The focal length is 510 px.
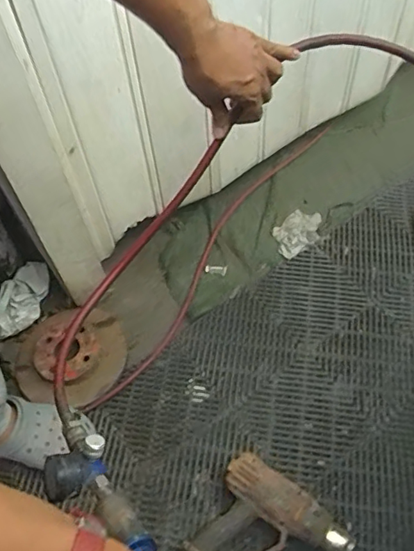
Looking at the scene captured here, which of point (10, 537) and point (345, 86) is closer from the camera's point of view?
point (10, 537)

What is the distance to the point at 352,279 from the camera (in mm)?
1147

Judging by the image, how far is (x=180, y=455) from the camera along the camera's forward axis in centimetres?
97.1

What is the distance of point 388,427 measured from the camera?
38.36 inches

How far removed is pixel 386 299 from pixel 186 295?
44.1 centimetres

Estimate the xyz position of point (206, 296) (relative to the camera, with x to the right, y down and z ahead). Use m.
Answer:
(0.000, 0.047, 1.152)

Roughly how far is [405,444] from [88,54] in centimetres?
87.9

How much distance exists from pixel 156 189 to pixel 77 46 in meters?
0.39

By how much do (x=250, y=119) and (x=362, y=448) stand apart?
660 millimetres

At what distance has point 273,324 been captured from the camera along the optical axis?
3.590 ft

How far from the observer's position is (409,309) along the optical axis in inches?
43.15

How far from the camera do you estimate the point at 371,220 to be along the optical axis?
122.8 centimetres

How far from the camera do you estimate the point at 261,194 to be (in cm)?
130.4

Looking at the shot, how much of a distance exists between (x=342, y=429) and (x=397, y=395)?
13.5cm

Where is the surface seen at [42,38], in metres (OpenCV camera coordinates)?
(-0.230, -0.333, 0.717)

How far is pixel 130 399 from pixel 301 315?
1.312 feet

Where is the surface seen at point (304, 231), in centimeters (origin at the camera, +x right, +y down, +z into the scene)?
(23.5, -10.5, 122.3)

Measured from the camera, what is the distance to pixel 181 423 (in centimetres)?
100.4

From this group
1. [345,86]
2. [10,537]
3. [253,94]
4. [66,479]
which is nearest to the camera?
[10,537]

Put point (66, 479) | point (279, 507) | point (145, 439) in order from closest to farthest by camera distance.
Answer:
point (66, 479) → point (279, 507) → point (145, 439)

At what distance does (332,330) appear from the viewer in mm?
1075

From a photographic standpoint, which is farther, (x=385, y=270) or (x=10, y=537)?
(x=385, y=270)
